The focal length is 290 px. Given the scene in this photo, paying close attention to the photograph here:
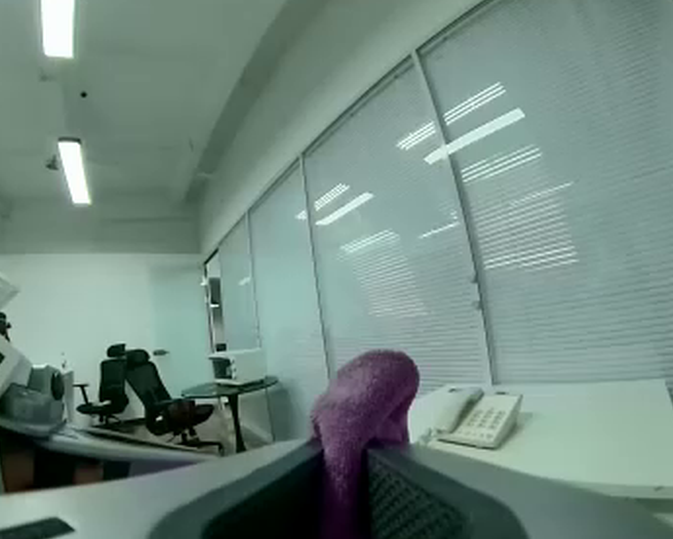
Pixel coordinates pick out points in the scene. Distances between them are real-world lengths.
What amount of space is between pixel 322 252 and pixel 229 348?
2.296 meters

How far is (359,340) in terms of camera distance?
1.627 metres

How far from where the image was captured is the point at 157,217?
4.229m

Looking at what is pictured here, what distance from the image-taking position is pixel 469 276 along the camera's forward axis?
43.49 inches

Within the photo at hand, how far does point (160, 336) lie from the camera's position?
152.18 inches

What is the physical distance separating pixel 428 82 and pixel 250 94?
2214 millimetres

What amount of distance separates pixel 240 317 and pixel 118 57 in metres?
2.745

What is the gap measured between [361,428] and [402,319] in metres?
1.345

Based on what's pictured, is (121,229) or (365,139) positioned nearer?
(365,139)

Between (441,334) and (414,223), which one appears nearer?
(441,334)

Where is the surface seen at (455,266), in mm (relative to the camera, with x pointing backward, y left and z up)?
(-1172, -493, 16)

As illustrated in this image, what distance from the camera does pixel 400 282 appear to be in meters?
1.406

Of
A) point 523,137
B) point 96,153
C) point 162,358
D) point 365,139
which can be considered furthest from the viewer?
point 162,358

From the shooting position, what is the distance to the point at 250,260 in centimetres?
289.6

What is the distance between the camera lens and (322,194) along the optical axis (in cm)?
193.4

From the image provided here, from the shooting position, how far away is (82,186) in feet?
8.296

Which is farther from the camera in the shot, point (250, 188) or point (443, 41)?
point (250, 188)

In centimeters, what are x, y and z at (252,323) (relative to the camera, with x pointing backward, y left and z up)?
(-286.0, 84.4, -53.4)

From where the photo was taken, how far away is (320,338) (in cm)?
192.1

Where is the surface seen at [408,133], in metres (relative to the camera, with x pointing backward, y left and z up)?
(-1.375, -0.354, 0.674)

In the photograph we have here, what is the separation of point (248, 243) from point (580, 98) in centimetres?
280.2

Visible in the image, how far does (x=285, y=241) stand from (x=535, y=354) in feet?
6.110

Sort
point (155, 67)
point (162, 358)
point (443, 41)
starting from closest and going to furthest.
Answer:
point (443, 41) < point (155, 67) < point (162, 358)
